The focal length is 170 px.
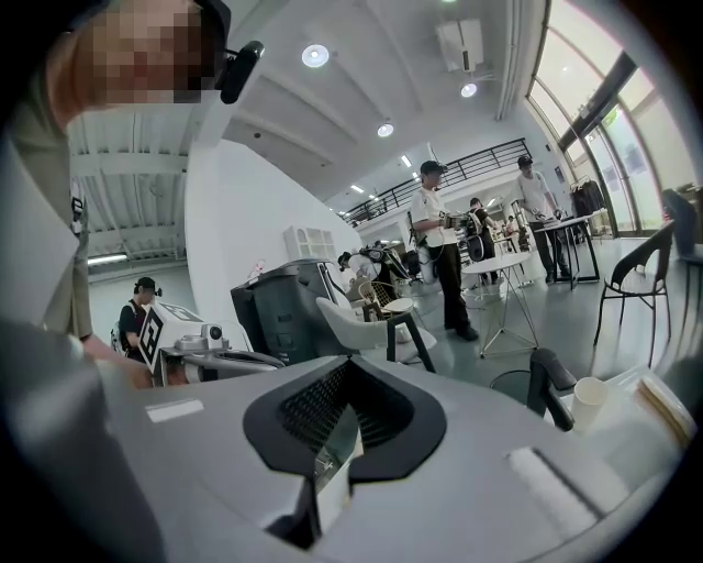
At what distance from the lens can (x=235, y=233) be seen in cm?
186.9

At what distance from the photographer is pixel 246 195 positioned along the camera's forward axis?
83.28 inches

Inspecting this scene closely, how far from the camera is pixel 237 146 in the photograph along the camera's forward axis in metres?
2.06

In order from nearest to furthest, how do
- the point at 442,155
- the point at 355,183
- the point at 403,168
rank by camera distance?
the point at 442,155
the point at 403,168
the point at 355,183

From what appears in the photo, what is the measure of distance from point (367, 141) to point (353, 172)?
4.204 feet

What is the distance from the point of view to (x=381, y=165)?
5.13 metres

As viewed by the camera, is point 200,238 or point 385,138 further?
point 385,138

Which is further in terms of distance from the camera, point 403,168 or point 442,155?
point 403,168

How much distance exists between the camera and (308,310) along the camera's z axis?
101.6 centimetres

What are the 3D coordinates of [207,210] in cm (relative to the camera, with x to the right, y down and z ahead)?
(-109.0, -49.6, 96.8)

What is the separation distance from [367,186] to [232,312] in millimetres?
6127

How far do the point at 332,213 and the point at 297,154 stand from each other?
265.9 cm

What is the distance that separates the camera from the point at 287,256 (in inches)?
100.55

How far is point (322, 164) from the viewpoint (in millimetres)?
5043

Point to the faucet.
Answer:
(549, 397)

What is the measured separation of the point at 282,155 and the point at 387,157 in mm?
3455

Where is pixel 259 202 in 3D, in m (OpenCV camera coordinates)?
(-1.453, -1.163, 2.310)

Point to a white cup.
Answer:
[590,401]

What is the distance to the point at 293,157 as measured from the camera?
4.53m
